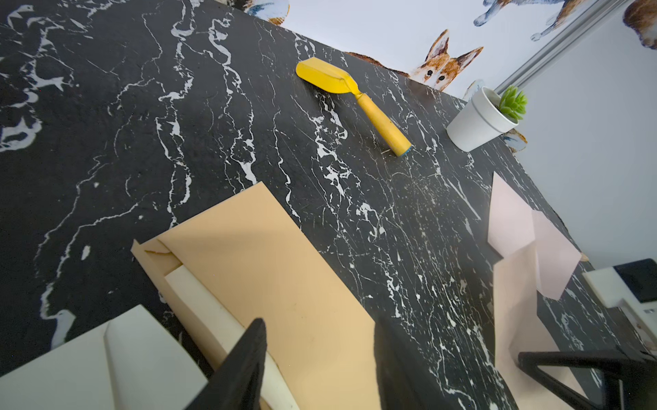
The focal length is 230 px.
Give me the range from the camera to the spot at pixel (279,249). I need it in centimetres. Number only.
Answer:
19.6
depth of the spot at pixel (443,240)
I need it in centimetres. Number only.
Answer:
30.2
Distance of the brown envelope at (284,255) from the lens (centimetres)? Number only.
Answer:
19.5
How far are the brown envelope at (284,255) and the spot at pixel (60,325) from each other (centimetres)? Number only.
Answer:
13.2
What's the distance from my viewpoint to the spot at pixel (218,185) (centimetres)? Number only.
Answer:
19.9
